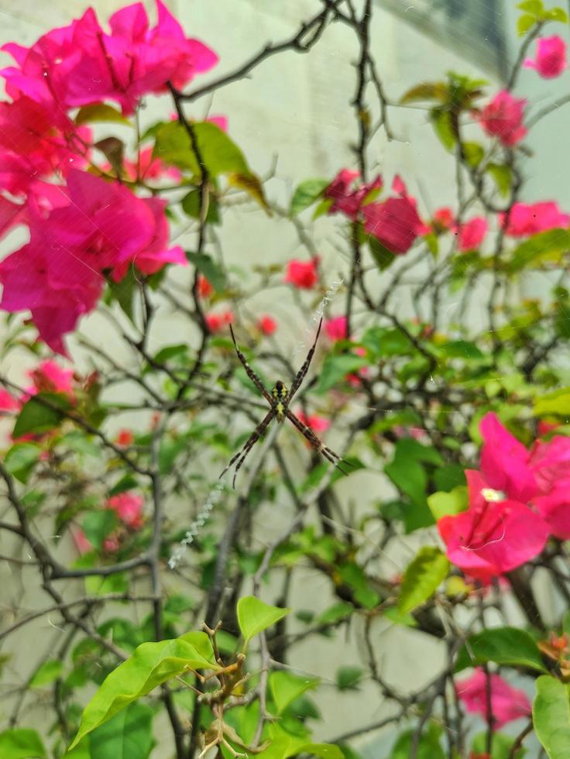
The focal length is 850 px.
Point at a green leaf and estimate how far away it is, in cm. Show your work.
Pixel: (145, 676)
Endpoints: (70, 747), (207, 637)
Span in pixels = √((207 - 70)² + (747 - 637)²) = 176 px
Physical span ≈ 4.8 cm
Distance from the camera = focal length · physical span / span in pixels = 850 · 4.8 / 176 = 23.2 cm
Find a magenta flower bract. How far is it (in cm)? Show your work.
Pixel: (499, 699)
Endpoints: (455, 683), (529, 713)
Span in pixels = √((529 - 455)² + (713 - 683)²) = 80 px
Physical span ≈ 3.7 cm
Distance from the camera = focal length · physical span / span in pixels = 850 · 3.7 / 80 = 39.3 cm
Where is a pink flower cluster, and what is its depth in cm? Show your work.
Pixel: (375, 214)
Endpoints: (331, 182), (420, 234)
Span in pixels = √((420 - 331)² + (234 - 182)²) = 103 px
Physical span ≈ 4.0 cm
Distance from the camera = focal length · physical span / span in pixels = 850 · 4.0 / 103 = 33.0 cm
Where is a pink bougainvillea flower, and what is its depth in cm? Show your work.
Pixel: (492, 532)
Endpoints: (437, 523), (546, 540)
Span in pixels = √((546 - 437)² + (540 - 523)²) = 110 px
Physical span ≈ 3.5 cm
Distance from the camera = focal length · physical span / span in pixels = 850 · 3.5 / 110 = 27.0 cm
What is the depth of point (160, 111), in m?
0.313
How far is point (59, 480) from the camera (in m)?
0.420
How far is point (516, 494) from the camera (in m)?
0.271
